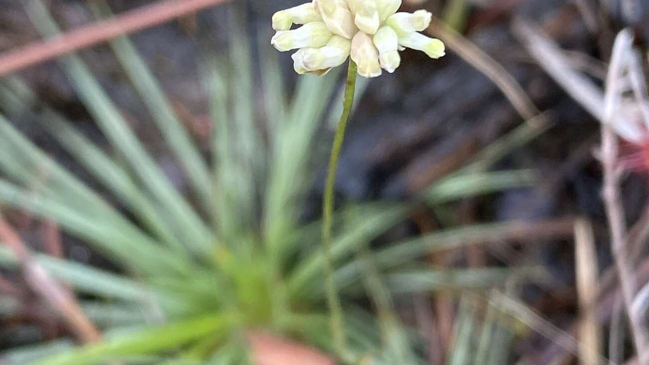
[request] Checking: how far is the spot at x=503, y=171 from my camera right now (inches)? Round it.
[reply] 5 inches.
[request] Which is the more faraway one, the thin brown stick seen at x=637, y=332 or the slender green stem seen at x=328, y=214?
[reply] The thin brown stick.
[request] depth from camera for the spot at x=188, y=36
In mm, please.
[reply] 126 millimeters.
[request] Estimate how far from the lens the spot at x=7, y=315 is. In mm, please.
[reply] 120 millimeters.
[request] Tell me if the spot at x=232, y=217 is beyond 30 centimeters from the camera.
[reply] No.
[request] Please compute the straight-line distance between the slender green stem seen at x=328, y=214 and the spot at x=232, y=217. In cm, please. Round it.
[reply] 5 centimeters.
